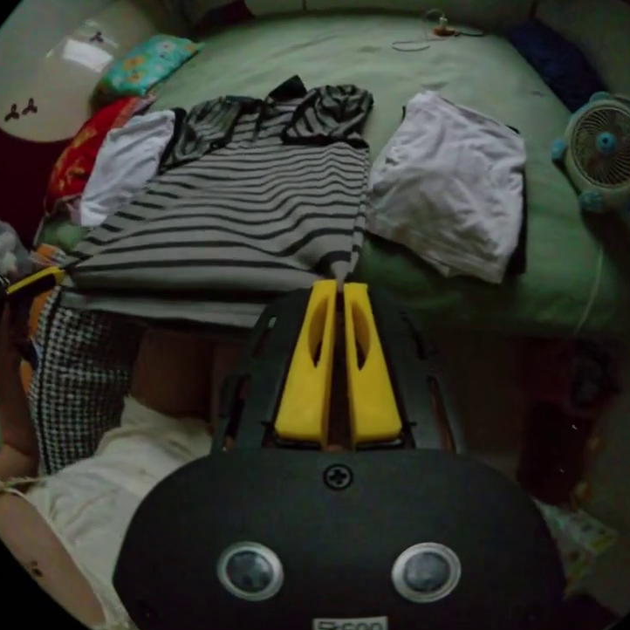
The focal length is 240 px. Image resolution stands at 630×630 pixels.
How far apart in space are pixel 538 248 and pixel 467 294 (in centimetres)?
20.1

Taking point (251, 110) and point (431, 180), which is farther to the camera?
point (251, 110)

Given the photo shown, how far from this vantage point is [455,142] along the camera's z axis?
13.35 inches

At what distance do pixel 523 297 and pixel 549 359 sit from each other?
54.5cm

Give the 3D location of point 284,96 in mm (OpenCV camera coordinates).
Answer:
(-107, -605, 514)

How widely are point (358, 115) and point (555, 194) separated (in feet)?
1.706

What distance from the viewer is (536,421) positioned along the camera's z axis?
0.687 m

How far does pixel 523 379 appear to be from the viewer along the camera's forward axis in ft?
2.518

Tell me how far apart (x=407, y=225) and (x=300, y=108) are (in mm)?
427

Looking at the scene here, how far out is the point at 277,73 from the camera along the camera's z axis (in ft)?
1.891

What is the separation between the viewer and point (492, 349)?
828 mm

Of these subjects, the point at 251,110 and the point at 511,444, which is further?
the point at 511,444

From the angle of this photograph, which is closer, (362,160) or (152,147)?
(362,160)

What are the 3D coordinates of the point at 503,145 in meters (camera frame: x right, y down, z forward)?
(0.391, -0.354, 0.333)

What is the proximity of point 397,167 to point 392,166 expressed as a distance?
0.61 inches

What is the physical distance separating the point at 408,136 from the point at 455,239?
22.5 cm

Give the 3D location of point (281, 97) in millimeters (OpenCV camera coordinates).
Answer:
(-117, -604, 517)

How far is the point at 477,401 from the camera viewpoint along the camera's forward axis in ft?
2.655

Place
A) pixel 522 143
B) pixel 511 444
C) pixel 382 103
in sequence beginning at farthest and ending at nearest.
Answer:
1. pixel 511 444
2. pixel 382 103
3. pixel 522 143

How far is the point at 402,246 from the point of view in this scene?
1.336 feet

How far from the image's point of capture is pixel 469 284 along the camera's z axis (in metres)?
0.380

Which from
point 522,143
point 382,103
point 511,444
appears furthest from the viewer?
point 511,444

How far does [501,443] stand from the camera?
74.8 cm
